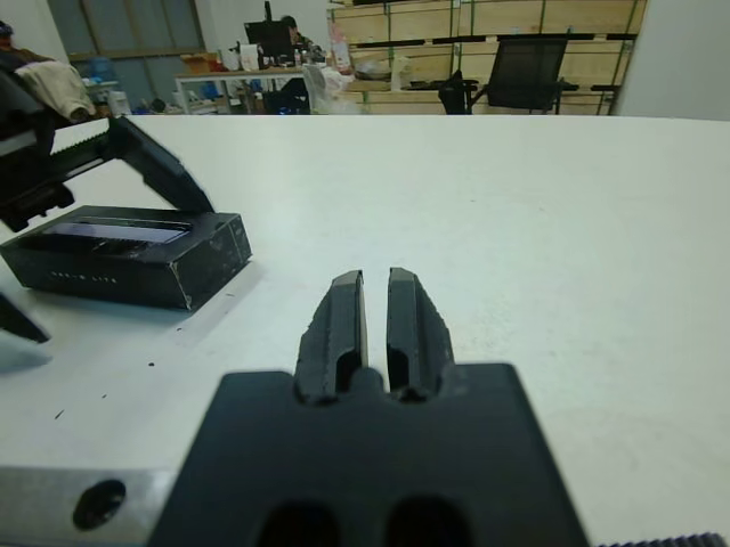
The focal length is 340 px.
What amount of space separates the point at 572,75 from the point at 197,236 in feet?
8.964

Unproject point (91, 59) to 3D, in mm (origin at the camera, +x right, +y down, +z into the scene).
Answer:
(-2819, -2304, 3230)

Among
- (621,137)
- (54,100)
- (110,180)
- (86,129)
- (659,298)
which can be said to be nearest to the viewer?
(659,298)

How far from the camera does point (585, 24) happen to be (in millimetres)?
1976

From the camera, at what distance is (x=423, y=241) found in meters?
0.209

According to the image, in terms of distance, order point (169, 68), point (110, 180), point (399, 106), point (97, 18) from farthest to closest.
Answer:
point (169, 68)
point (97, 18)
point (399, 106)
point (110, 180)

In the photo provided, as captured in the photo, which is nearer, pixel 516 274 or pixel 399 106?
pixel 516 274

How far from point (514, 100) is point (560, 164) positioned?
2.124 m

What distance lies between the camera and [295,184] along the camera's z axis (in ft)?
1.018

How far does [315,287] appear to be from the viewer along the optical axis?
17.1 centimetres

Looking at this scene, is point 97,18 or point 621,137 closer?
point 621,137

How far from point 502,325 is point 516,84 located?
2383 millimetres

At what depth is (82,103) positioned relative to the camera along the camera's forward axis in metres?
1.577

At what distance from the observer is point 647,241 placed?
7.86 inches

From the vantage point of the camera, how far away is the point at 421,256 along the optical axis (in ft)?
0.634

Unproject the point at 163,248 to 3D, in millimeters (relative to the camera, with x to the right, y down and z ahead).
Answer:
(-98, -20, 156)

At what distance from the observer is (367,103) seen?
2.434 metres

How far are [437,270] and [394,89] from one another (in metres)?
2.710

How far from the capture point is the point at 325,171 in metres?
0.340

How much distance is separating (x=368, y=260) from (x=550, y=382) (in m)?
0.111

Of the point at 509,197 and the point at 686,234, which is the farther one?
the point at 509,197

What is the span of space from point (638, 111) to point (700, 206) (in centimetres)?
250.1

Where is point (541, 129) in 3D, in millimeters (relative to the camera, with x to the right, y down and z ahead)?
(230, -228, 472)
